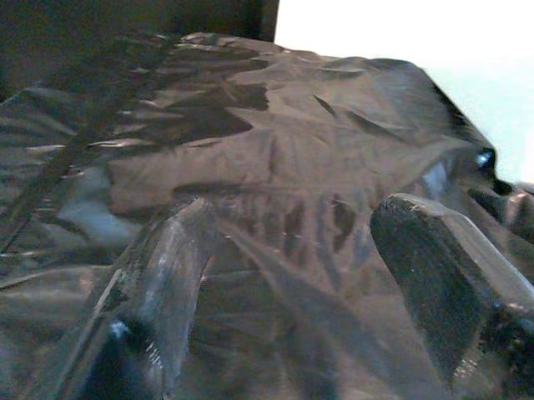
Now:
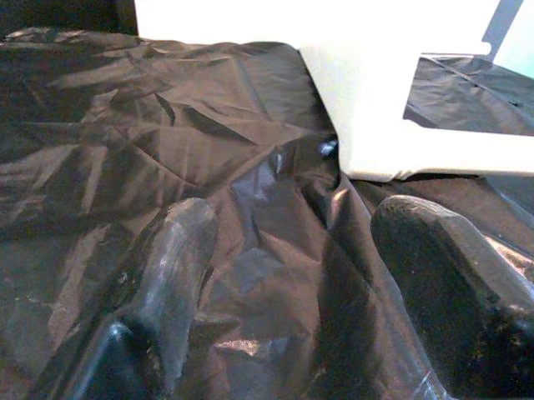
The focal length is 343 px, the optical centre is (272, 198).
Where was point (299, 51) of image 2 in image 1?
[422, 70]
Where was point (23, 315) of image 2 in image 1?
[297, 246]
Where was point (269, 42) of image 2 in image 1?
[393, 60]
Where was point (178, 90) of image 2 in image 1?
[330, 94]
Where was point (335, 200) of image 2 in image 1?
[510, 202]
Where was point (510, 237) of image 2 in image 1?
out of view
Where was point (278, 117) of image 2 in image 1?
[425, 127]
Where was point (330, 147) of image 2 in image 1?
[484, 158]
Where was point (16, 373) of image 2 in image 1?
[313, 282]
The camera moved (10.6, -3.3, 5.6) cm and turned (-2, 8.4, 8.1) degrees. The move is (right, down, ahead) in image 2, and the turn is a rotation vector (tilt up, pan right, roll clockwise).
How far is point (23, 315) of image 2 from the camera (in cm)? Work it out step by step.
Match in image 1: (297, 246)
Lens distortion: small
With the camera's turn undone = (297, 246) rotated by (2, -8.4, -8.1) degrees = (252, 233)
Parallax in x = 252 - 23 = 229 px
Pixels from centre = 252 - 272 = -20 px
Depth = (focal length * move right - pixels from centre * move ahead) / parallax = (343 * 10.6 - (-20) * 5.6) / 229 = (3635.8 - (-112)) / 229 = 3747.8 / 229 = 16.4 cm
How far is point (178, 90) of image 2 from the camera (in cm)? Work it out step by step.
Match in image 1: (330, 94)
Lens distortion: small
With the camera's turn undone = (330, 94) rotated by (2, -8.4, -8.1) degrees = (264, 78)
Parallax in x = 264 - 178 = 86 px
Pixels from centre = 264 - 272 = -8 px
Depth = (focal length * move right - pixels from centre * move ahead) / parallax = (343 * 10.6 - (-8) * 5.6) / 86 = (3635.8 - (-44.8)) / 86 = 3680.6 / 86 = 42.8 cm
